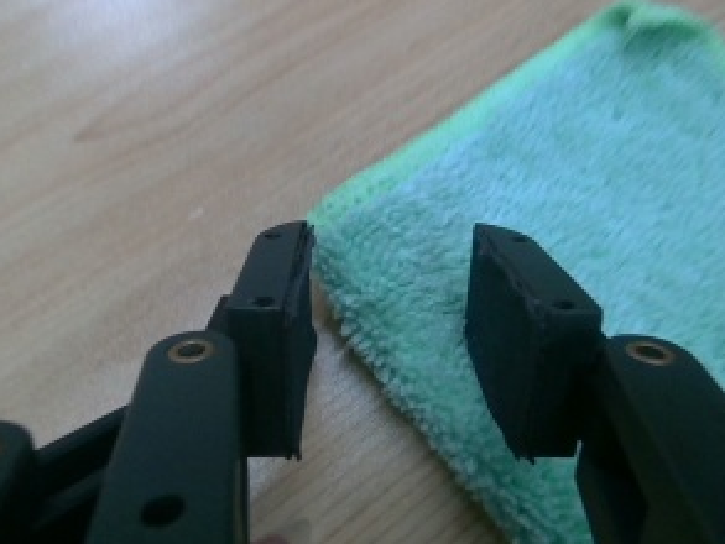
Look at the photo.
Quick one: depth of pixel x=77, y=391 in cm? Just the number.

11.1

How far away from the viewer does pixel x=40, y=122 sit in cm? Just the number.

13.7

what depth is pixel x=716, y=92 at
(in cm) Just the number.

13.8

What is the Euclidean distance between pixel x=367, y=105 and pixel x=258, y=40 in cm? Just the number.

3.7

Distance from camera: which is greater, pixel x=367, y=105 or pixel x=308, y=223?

pixel x=367, y=105

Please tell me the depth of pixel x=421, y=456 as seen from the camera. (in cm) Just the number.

11.0

